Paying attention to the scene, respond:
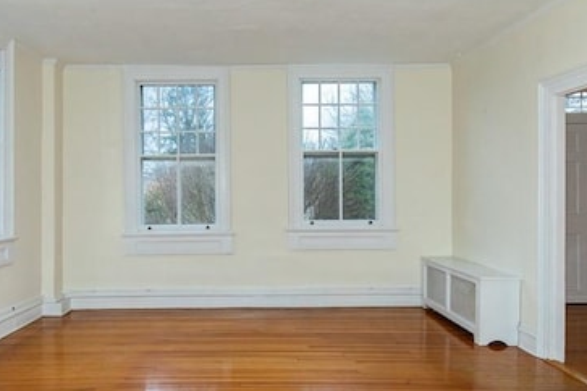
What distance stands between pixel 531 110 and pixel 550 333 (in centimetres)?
163

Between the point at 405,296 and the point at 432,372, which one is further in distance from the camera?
the point at 405,296

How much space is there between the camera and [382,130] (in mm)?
5766

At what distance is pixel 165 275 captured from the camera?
222 inches

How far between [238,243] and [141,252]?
1.01 metres

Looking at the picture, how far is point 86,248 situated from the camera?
5558mm

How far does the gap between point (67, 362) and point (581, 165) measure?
538cm

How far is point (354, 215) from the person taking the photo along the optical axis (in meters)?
5.83

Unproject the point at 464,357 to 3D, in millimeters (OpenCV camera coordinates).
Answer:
(1243, 1185, 4019)

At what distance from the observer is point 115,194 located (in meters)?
5.57

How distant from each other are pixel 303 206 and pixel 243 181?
68 cm

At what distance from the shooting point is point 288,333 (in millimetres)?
4670

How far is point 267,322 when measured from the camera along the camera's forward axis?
16.6ft

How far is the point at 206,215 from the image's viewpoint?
5.73m

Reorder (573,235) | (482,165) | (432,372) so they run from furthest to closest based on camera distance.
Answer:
(573,235)
(482,165)
(432,372)

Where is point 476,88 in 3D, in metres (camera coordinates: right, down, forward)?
(1.70, -1.00, 5.18)

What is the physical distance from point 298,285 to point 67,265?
95.5 inches

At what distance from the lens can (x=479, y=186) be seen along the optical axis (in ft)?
16.7

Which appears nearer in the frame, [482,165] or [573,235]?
[482,165]

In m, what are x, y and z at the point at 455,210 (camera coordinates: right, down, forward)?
(1.66, 0.16, 5.71)

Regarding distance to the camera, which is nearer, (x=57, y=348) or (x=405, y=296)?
(x=57, y=348)

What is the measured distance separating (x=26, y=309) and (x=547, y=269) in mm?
4381

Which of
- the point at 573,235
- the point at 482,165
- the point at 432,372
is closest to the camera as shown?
the point at 432,372
